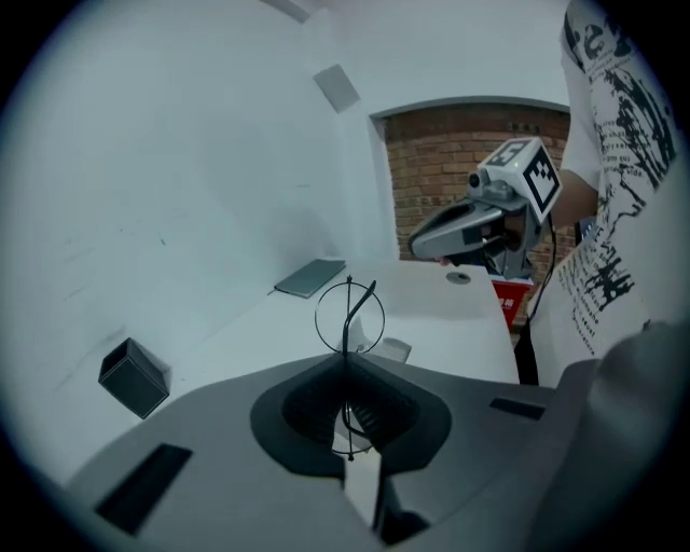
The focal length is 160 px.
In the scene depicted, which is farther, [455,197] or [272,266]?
[455,197]

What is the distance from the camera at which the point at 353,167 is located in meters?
0.785

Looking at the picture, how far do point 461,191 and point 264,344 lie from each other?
3.762ft

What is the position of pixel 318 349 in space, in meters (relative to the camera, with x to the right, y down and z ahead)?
(-0.051, 0.143, 0.294)

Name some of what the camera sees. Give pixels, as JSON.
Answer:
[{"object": "thin black wire-framed glasses", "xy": [349, 315]}]

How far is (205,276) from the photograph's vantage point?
349 millimetres

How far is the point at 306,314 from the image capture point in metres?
0.398

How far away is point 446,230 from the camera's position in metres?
0.149

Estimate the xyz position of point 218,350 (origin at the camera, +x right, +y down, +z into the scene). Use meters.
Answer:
(-0.309, 0.184, 0.317)

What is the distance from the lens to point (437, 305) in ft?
1.106

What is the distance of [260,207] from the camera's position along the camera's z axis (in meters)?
0.458

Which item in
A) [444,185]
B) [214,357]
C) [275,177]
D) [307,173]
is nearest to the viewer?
[214,357]

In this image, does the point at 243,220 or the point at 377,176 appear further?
the point at 377,176

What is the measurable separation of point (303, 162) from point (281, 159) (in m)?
0.107

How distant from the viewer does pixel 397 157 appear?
0.839 metres

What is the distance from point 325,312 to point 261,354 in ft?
0.571

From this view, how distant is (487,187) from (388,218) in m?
0.848

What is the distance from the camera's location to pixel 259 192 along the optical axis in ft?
1.461
